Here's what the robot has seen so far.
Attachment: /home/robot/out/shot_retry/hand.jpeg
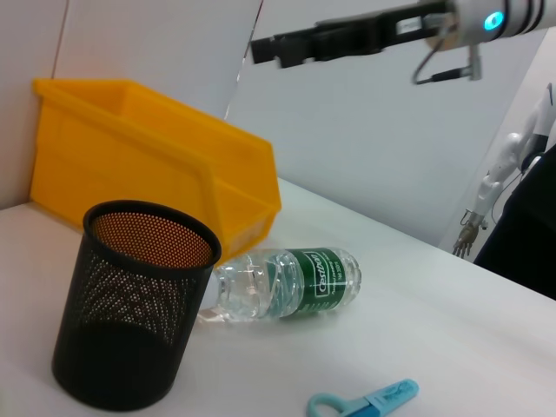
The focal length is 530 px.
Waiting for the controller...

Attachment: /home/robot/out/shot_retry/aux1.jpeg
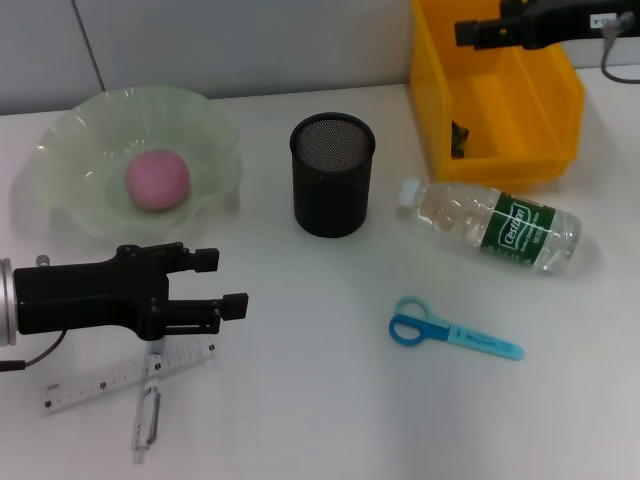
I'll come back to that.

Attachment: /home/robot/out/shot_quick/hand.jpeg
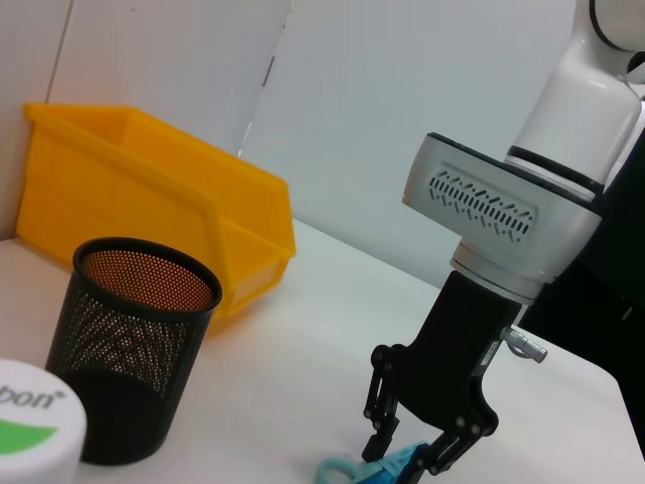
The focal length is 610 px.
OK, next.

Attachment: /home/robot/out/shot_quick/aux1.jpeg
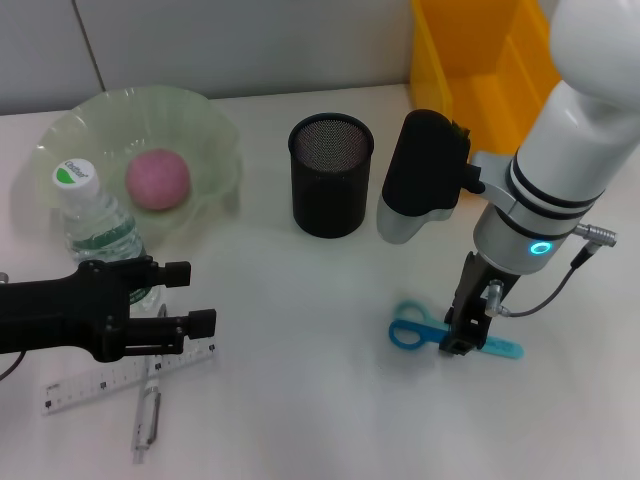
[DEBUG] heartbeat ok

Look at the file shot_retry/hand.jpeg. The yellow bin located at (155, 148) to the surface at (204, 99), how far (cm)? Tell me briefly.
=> About 35.8 centimeters apart.
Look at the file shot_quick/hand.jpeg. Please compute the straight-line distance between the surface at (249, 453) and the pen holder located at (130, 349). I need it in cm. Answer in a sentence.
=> It's about 12.2 centimeters.
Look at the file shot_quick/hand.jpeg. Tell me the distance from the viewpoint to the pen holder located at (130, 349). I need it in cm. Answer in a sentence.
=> I'd say 32.5 centimeters.
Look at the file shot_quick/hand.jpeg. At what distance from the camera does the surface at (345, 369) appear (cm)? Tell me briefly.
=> Close to 54.5 centimeters.
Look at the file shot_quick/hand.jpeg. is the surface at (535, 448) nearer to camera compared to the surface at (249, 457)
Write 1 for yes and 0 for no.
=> 0
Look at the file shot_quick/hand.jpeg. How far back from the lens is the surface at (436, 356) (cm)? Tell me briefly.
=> Close to 35.8 centimeters.
